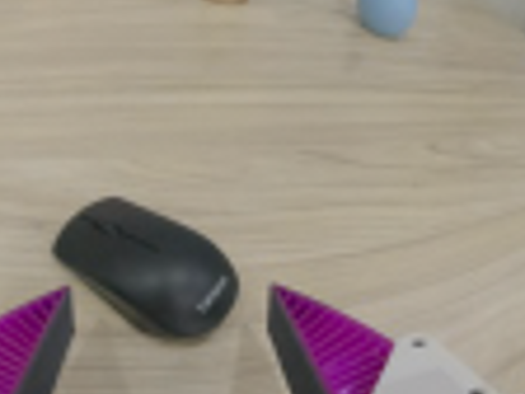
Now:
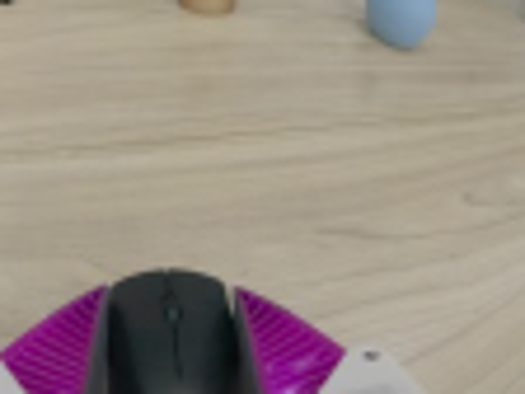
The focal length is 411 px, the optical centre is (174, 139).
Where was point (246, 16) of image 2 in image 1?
[256, 6]
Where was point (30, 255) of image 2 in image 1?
[84, 154]
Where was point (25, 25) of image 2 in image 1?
[73, 5]
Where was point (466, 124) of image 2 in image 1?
[438, 97]
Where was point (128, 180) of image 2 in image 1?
[159, 111]
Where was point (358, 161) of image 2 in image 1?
[337, 112]
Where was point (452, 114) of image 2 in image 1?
[426, 89]
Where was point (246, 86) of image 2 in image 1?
[251, 56]
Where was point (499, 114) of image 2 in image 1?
[472, 94]
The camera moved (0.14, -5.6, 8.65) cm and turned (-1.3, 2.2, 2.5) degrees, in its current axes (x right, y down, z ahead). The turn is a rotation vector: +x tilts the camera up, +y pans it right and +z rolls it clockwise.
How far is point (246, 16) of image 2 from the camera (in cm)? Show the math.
In image 1: (256, 6)
Lens distortion: too large to triangulate
Depth by eye ≈ 43.6 cm
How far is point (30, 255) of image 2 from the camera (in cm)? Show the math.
In image 1: (84, 154)
Lens distortion: too large to triangulate
Depth by eye ≈ 21.0 cm
